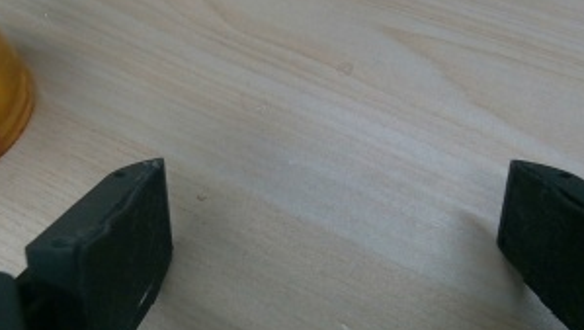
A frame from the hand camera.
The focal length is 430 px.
> I'd like the distance from the camera to the spot at pixel x=301, y=211.
(A) 10.8 centimeters
(B) 29.3 centimeters
(C) 17.8 centimeters
(D) 48.2 centimeters
A
> What's the camera-distance offset of the spot at pixel x=227, y=30 beyond the spot at pixel x=49, y=260?
(A) 7.9 centimeters
(B) 3.8 centimeters
A
> In three-dimensional space, how far apart are the spot at pixel x=227, y=30 and the spot at pixel x=493, y=92?
(A) 5.5 centimeters
(B) 8.5 centimeters
B
> Need to know if the spot at pixel x=241, y=8 is further from the camera than the spot at pixel x=6, y=163.
(A) Yes
(B) No
A
> The spot at pixel x=6, y=163 to the spot at pixel x=241, y=8, how far?
(A) 8.4 centimeters
(B) 16.6 centimeters
A
> what's the real distance the spot at pixel x=137, y=98 to the spot at pixel x=301, y=211
(A) 3.2 centimeters
(B) 6.0 centimeters
B
> what depth is the spot at pixel x=137, y=98 at
(A) 12.5 centimeters
(B) 47.7 centimeters
(C) 24.4 centimeters
A
> camera to the spot at pixel x=493, y=92 distance pls
(A) 2.9 centimeters
(B) 7.7 centimeters
(C) 12.4 centimeters
(D) 4.7 centimeters
C
